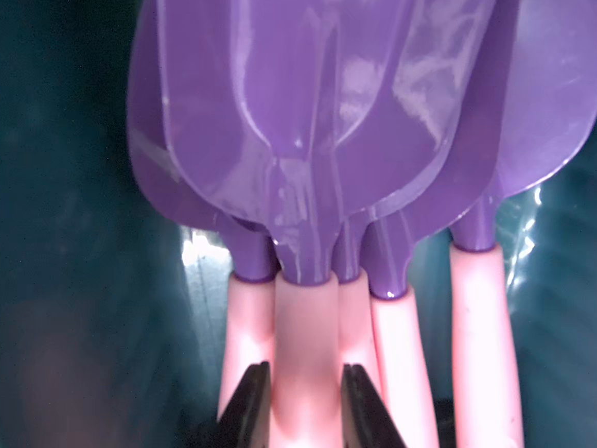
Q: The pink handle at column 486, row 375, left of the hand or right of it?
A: right
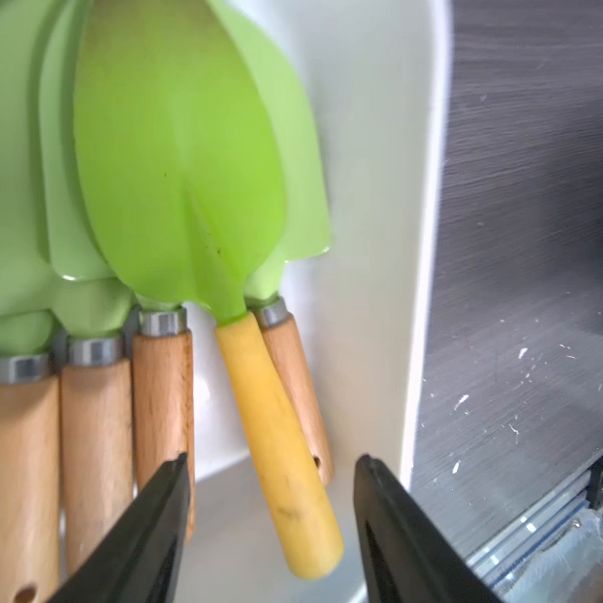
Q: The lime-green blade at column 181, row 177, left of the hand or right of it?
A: left
